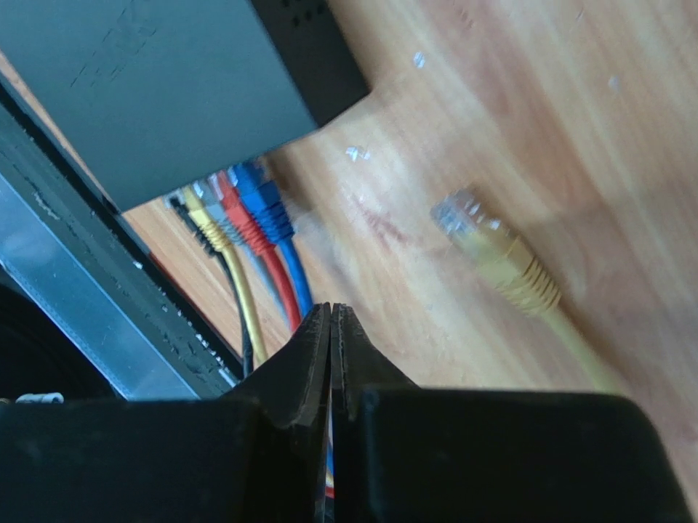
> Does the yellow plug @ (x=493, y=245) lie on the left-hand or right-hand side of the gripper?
right
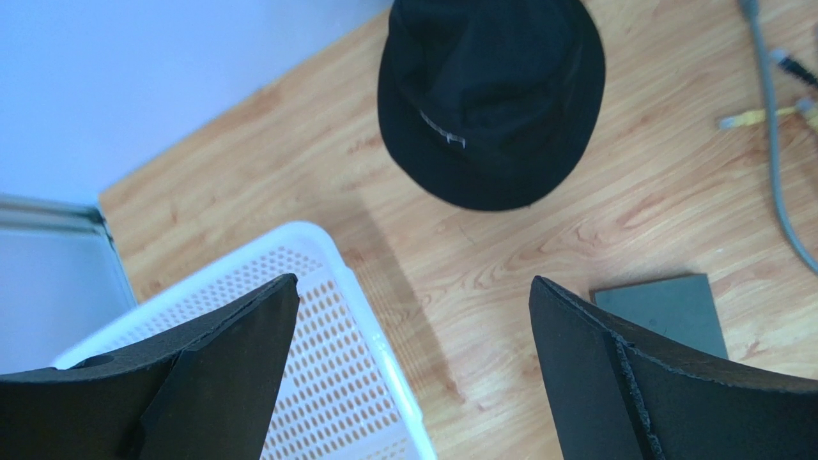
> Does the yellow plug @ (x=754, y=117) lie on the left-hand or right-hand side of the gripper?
right
